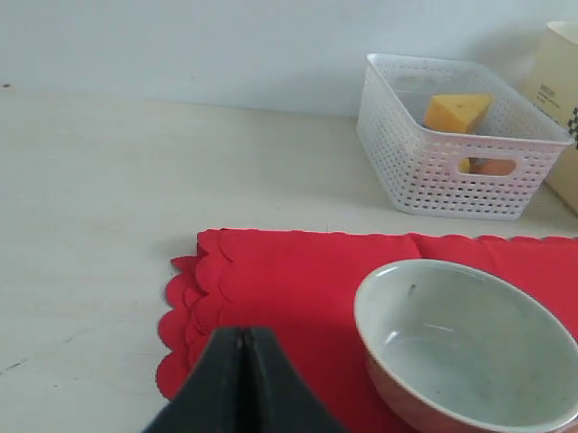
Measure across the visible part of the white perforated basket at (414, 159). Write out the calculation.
Physical size ≈ 22.0 cm
Edges: (357, 130), (564, 148)
Size in the image = √((564 - 357)² + (148 - 130)²) = 208 px
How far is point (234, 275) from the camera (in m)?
0.388
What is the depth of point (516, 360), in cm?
32.5
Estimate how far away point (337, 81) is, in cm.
64.9
